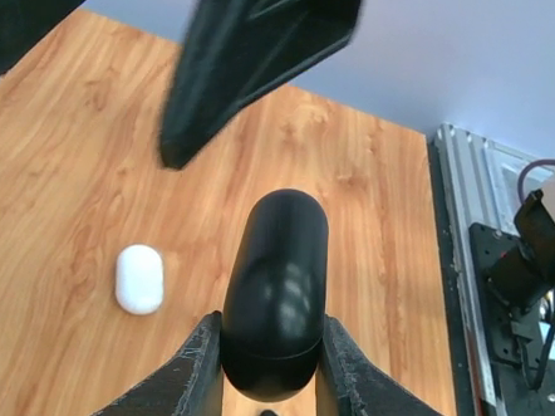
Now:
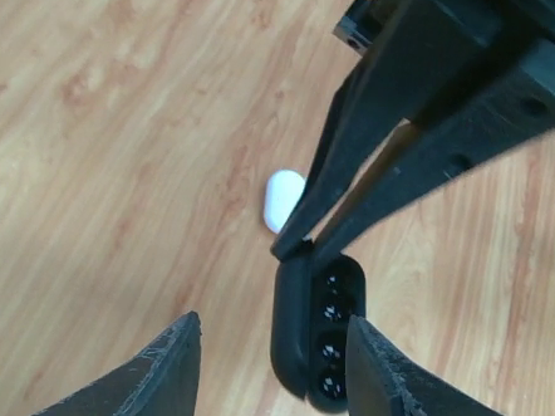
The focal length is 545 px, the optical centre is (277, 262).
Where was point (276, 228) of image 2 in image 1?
[135, 307]
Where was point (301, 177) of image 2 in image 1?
[155, 251]
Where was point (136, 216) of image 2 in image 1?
out of view
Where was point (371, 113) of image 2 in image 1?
moved
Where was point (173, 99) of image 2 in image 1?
[1, 184]
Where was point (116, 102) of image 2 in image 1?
out of view
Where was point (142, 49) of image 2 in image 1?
out of view
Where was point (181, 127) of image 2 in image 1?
[12, 212]
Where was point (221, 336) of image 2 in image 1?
out of view
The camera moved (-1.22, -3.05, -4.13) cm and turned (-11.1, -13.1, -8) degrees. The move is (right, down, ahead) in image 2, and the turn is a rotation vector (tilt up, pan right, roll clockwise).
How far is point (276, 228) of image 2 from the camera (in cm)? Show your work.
In image 1: (135, 307)
Lens distortion: small
With the camera's turn undone = (135, 307) rotated by (11.1, 13.1, 8) degrees = (265, 190)
Parallax in y = 190 − 228 = -38 px
Pixels from centre = 190 − 262 = -72 px
Depth = (focal length × move down − pixels from centre × move ahead) ÷ parallax = (545 × (-3.05) − (-72) × (-4.13)) ÷ (-38) = (-1662.25 − 297.36) ÷ (-38) = -1959.61 ÷ (-38) = 51.6 cm
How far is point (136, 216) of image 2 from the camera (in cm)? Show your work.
In image 1: out of view, so can't triangulate
Depth ≈ 49.7 cm
